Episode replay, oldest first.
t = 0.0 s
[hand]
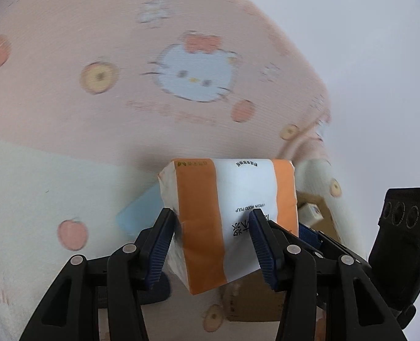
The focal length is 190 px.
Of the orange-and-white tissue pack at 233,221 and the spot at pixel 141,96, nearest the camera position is the orange-and-white tissue pack at 233,221.
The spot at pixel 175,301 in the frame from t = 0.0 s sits 11.0 inches from the camera.
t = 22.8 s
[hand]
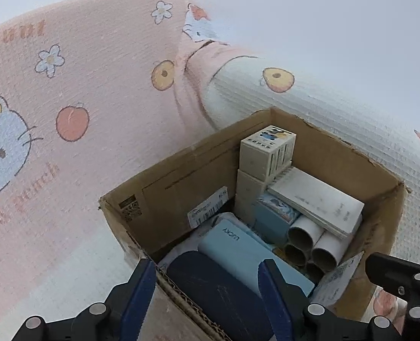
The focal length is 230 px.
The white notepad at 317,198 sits 11.8 inches from the camera.
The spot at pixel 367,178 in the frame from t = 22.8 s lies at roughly 10.9 inches from the camera.
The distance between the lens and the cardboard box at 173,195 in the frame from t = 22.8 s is 10.7 inches.
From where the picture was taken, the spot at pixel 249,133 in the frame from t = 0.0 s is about 19.7 inches away.
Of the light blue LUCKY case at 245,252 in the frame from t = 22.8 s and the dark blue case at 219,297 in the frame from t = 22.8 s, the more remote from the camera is the light blue LUCKY case.
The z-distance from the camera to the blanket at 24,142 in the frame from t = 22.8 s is 11.5 inches.
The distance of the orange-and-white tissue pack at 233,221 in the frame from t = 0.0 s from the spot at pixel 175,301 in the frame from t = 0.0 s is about 10.8 inches.
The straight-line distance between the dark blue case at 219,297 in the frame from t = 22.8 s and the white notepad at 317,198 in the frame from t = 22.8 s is 7.4 inches.
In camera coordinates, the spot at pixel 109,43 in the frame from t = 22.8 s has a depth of 14.0 inches.
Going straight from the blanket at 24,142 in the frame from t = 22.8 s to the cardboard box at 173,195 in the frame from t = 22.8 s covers 10.8 inches.
